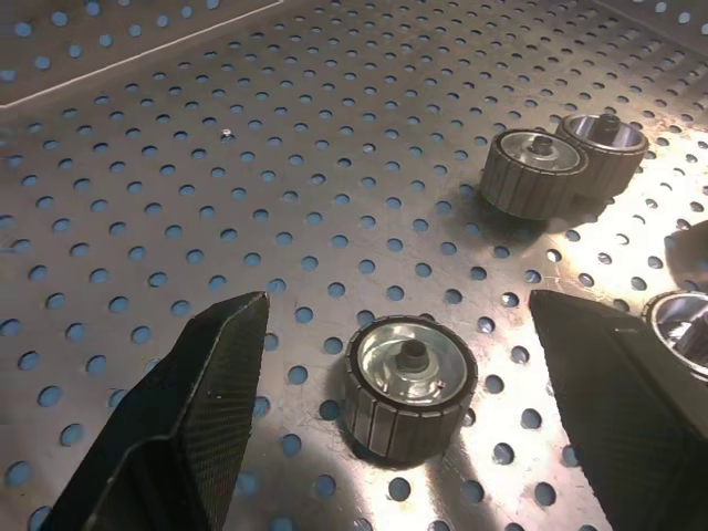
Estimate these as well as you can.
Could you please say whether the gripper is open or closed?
Open
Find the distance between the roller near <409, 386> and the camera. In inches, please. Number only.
4.5
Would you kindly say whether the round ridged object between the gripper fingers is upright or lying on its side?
Upright
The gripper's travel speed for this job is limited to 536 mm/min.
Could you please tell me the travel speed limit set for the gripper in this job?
The travel speed limit is 536 mm/min.
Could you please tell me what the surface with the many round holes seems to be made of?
It seems to be made of shiny perforated metal.
